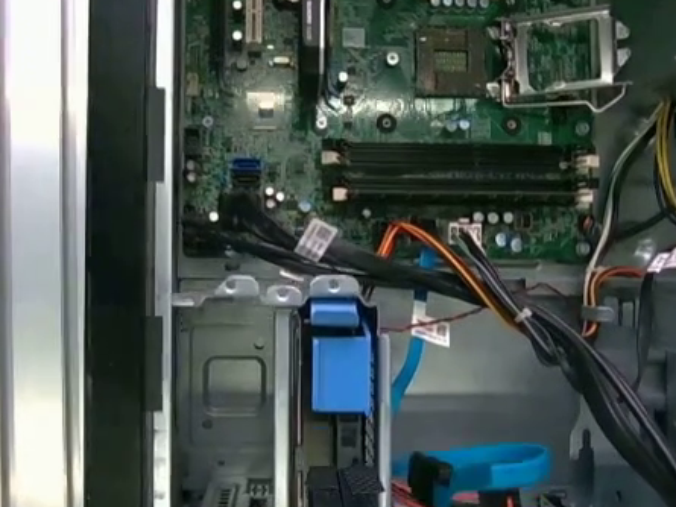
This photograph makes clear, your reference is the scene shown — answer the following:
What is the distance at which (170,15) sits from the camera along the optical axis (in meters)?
0.204

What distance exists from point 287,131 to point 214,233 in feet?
0.278

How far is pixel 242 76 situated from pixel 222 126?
0.032 meters

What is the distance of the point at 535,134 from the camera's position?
1.222 feet

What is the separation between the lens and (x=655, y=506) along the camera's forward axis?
313mm

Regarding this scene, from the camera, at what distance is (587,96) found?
0.361 m

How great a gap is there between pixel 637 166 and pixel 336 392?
27.3 centimetres

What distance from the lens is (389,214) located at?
1.166ft

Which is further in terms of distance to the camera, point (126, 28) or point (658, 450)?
point (658, 450)

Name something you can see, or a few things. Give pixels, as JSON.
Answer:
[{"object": "blue flat cable", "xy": [473, 466]}]

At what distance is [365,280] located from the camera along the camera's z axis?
30.0 centimetres

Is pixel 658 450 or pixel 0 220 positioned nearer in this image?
pixel 658 450

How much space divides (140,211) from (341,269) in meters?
0.121

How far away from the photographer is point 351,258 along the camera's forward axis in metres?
0.290

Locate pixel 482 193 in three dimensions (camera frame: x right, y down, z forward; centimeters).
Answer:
(8.2, -3.4, 35.3)

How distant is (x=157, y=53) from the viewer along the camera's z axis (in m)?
0.201

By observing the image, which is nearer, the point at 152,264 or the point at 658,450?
the point at 152,264

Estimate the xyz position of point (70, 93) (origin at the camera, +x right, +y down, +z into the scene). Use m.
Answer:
(-0.167, -0.100, 0.367)
